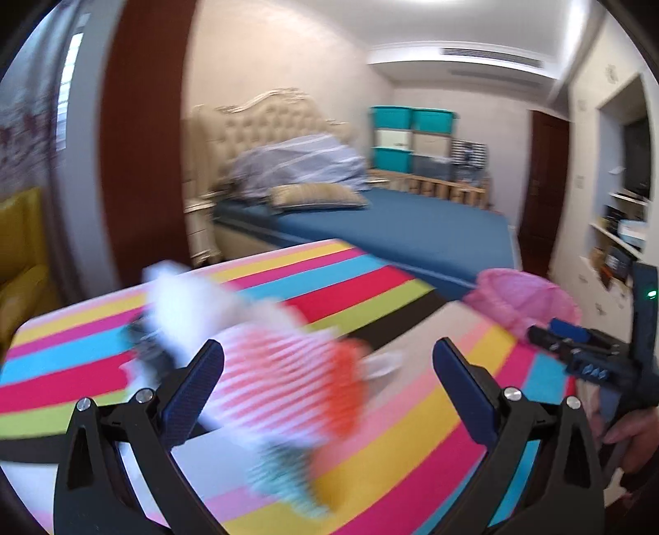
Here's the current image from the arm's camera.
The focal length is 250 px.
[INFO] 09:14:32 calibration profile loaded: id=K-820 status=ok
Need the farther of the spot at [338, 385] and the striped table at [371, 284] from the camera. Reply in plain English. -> The striped table at [371, 284], I'd say.
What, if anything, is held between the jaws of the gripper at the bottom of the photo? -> Nothing is held
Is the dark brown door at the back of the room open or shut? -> The dark brown door appears to be shut.
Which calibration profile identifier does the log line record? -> The log line records the calibration profile identifier K-820.
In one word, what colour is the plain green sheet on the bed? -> Blue
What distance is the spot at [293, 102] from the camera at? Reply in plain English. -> It's roughly 6.7 feet from the lens.
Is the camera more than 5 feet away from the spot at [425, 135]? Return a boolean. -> true
